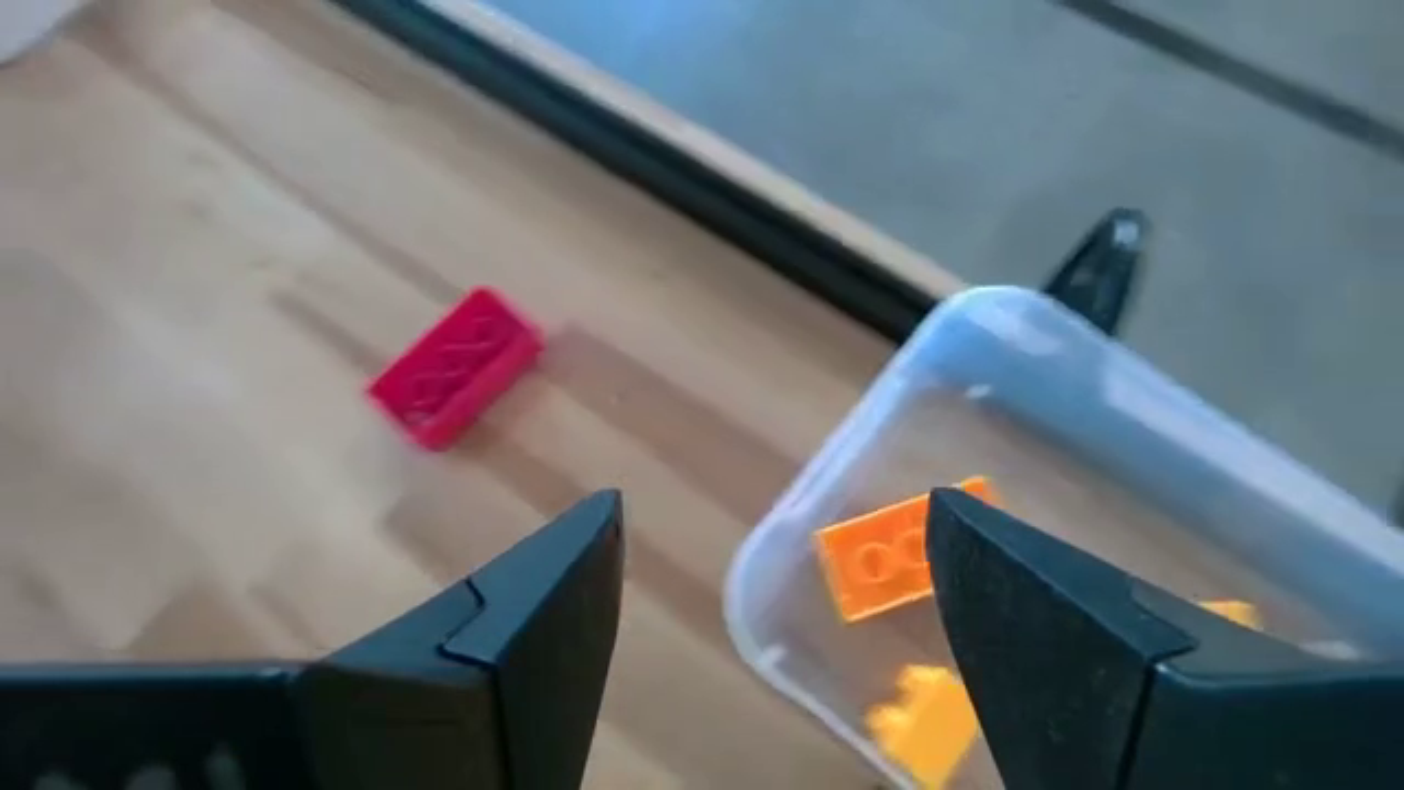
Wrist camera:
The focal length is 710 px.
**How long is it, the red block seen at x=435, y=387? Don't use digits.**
six centimetres

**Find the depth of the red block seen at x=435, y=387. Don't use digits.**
twenty-nine centimetres

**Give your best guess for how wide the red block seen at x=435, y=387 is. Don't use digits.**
four centimetres

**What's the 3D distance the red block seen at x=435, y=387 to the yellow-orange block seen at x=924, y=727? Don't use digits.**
twenty-two centimetres

